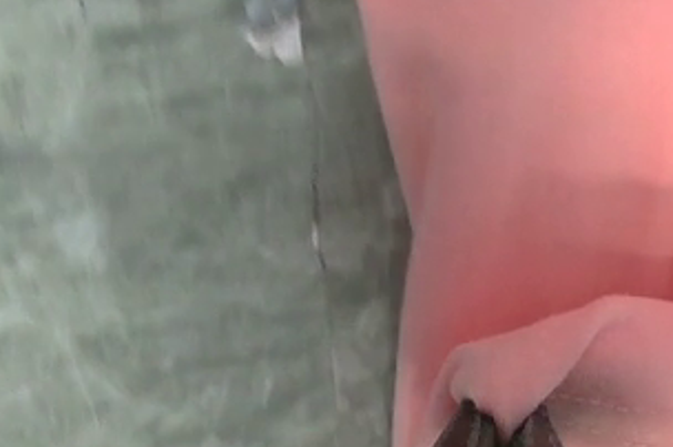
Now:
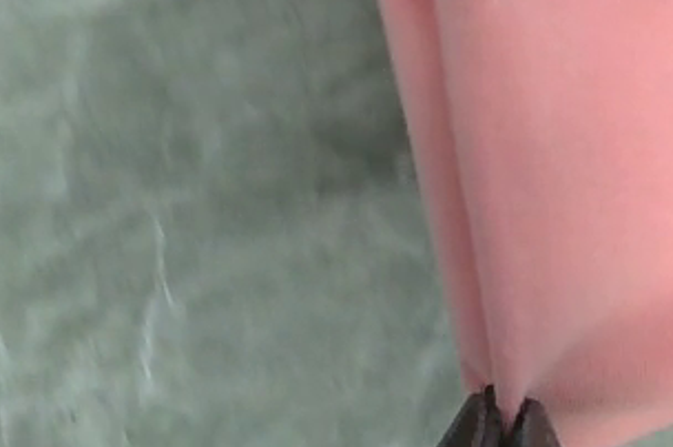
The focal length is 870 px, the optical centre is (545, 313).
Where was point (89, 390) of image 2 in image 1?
out of view
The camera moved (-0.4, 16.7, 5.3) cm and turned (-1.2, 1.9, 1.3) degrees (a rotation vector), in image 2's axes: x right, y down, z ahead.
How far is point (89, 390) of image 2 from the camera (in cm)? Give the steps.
Match in image 1: out of view, so can't triangulate
Depth by eye ≈ 19.4 cm
